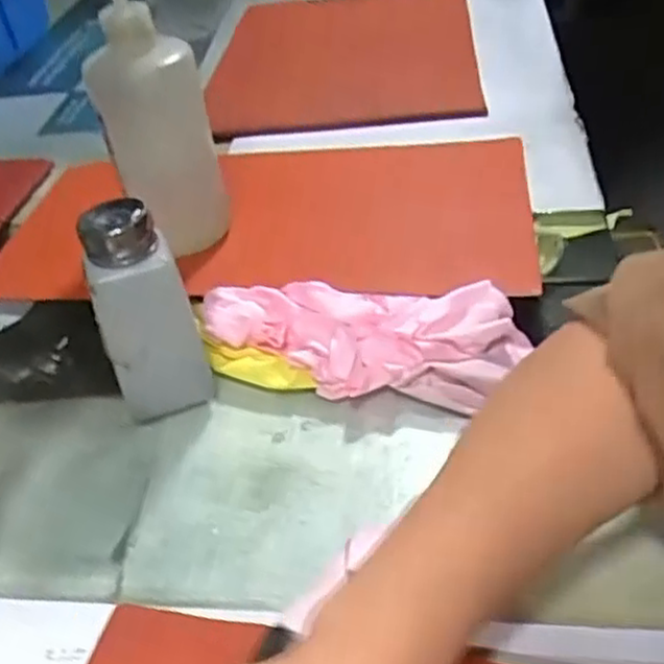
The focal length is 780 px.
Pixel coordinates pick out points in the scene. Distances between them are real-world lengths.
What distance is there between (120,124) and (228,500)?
258mm

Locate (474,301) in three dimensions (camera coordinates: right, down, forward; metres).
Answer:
(0.088, -0.019, 0.479)

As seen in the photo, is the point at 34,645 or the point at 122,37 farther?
the point at 122,37

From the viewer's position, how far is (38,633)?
36.7cm

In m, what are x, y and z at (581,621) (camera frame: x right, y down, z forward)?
(0.110, 0.128, 0.341)

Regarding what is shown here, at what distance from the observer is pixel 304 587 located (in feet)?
1.223

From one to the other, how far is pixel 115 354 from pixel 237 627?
175 millimetres

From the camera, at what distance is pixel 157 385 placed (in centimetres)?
46.9

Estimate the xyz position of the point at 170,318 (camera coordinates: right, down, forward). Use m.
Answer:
(-0.094, -0.008, 0.451)

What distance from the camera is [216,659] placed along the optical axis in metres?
0.338

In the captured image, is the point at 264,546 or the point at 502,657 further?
the point at 264,546

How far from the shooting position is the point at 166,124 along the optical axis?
525 millimetres

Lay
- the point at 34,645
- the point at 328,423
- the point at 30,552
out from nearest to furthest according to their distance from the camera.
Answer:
the point at 34,645
the point at 30,552
the point at 328,423

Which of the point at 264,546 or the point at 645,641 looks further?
the point at 264,546

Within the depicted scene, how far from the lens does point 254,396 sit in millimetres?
487

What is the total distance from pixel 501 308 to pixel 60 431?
0.290m

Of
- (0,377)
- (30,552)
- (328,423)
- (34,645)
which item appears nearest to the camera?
(34,645)

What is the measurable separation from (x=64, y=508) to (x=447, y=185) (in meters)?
0.404

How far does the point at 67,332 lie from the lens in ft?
1.816

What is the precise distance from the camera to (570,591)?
35.2 centimetres

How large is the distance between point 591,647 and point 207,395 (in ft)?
0.862

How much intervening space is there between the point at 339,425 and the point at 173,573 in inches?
4.97

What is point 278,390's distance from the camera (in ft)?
1.584
